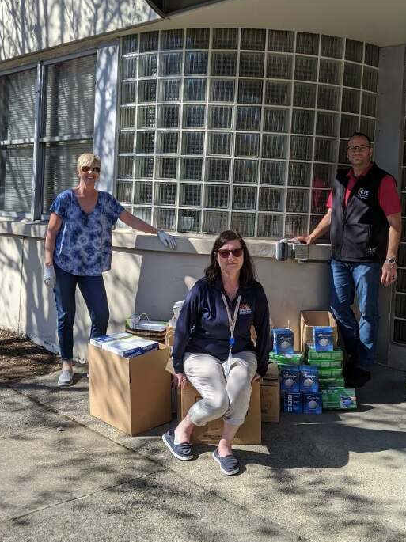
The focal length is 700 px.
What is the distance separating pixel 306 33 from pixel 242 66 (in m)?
0.62

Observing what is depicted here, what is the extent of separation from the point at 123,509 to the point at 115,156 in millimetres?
3588

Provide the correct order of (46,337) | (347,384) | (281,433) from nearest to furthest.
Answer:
(281,433) < (347,384) < (46,337)

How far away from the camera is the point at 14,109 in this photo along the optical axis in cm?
812

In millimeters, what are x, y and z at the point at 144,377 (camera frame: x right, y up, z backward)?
(-389, -708, -4702)

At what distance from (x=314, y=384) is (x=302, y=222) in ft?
4.94

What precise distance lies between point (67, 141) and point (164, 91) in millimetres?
1548

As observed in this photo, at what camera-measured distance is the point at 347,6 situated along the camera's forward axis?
5.05 meters

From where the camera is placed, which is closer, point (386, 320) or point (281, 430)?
point (281, 430)

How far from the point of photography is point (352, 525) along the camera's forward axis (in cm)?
350

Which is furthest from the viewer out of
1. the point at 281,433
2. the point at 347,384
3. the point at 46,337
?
the point at 46,337

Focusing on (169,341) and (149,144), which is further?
(149,144)

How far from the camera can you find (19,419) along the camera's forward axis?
16.5 ft

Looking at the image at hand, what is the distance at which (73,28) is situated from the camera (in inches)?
266

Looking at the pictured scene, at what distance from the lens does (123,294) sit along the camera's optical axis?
6232 mm

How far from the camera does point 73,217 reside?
18.5ft

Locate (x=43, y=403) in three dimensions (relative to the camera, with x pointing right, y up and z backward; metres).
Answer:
(-1.21, -1.00, -5.42)

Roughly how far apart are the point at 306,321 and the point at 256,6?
8.32 feet

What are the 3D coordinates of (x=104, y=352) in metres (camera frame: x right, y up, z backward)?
(-0.67, -0.55, -4.81)

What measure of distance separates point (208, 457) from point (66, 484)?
0.88 metres

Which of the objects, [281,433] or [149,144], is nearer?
[281,433]

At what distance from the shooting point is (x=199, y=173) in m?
6.00

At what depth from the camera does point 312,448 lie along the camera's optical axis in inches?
176
